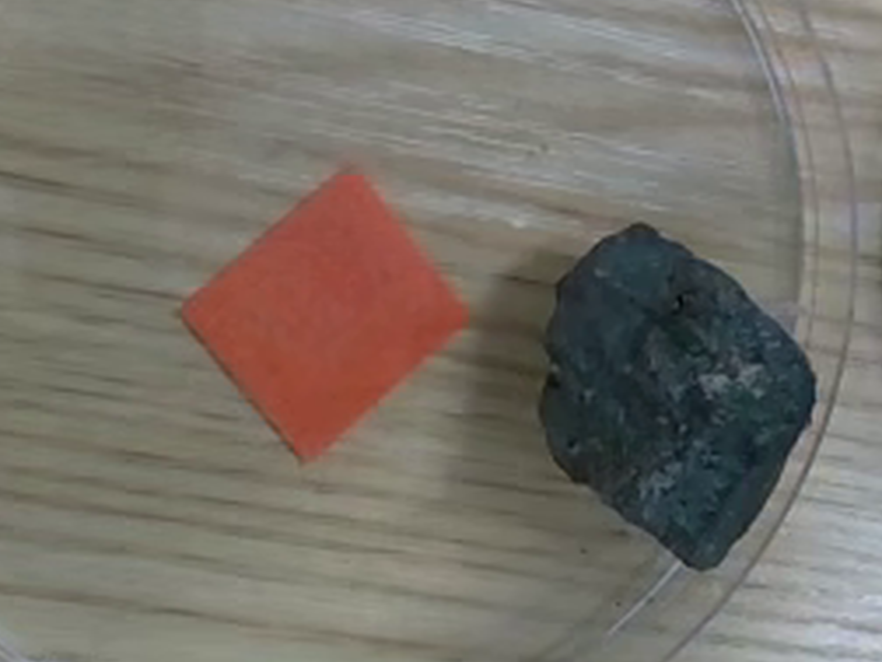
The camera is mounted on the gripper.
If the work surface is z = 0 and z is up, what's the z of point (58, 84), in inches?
Its height is 0.0 in.

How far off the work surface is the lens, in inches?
The camera is at 4.9 in.

